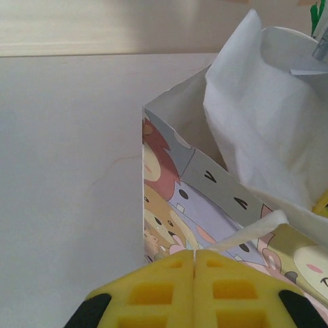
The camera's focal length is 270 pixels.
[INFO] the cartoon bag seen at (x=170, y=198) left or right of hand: left
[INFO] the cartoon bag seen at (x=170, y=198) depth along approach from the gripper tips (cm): 6.2
